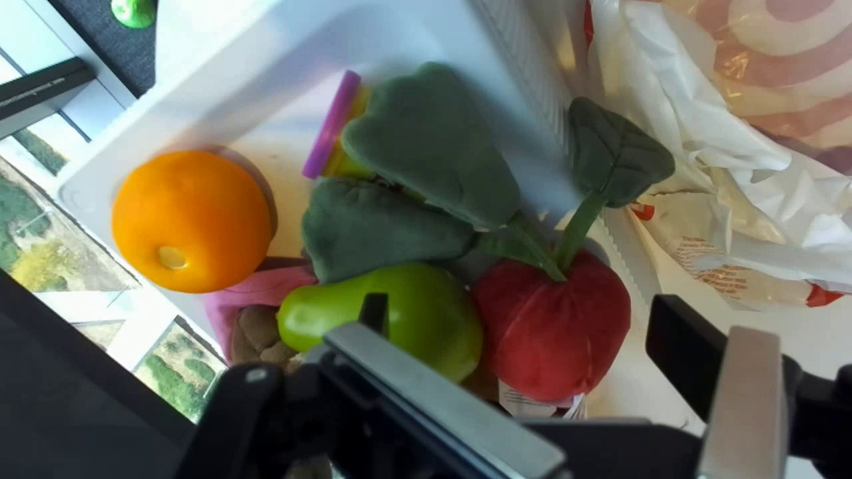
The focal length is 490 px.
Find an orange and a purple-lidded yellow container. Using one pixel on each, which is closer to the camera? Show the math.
Orange: at (192, 221), depth ~ 22.9 cm
Purple-lidded yellow container: at (337, 130), depth ~ 19.2 cm
Depths: 19.2 < 22.9
Closer: purple-lidded yellow container
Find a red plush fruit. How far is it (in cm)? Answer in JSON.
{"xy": [552, 326], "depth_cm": 20.7}
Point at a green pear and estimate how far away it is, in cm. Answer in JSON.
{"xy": [400, 312], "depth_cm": 20.4}
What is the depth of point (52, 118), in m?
1.322
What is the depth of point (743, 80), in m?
0.342
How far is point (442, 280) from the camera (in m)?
0.219
